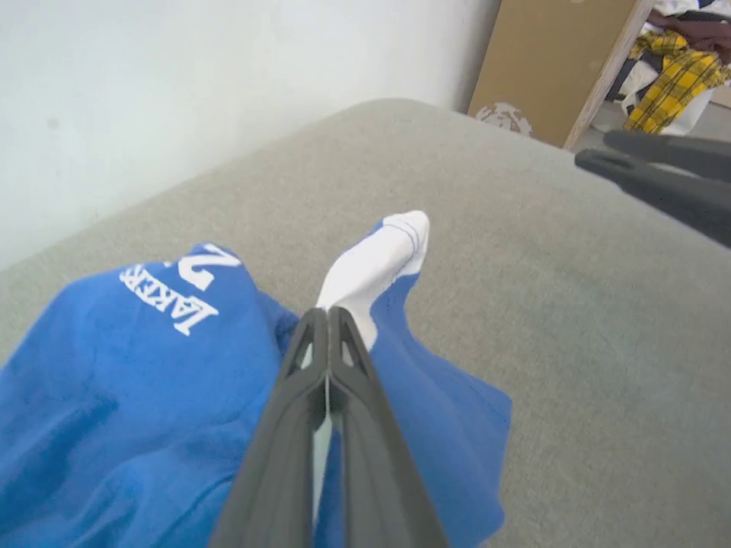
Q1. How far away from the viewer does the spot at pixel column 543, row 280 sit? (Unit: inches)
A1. About 11 in.

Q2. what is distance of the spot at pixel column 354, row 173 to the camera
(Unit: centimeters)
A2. About 36 cm.

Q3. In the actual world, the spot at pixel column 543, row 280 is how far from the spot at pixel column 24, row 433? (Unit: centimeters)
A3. About 31 cm.

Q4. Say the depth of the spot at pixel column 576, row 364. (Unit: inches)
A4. About 9 in.

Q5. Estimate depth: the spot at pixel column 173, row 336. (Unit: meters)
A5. About 0.17 m.

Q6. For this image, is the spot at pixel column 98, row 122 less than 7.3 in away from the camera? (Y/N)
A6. N.

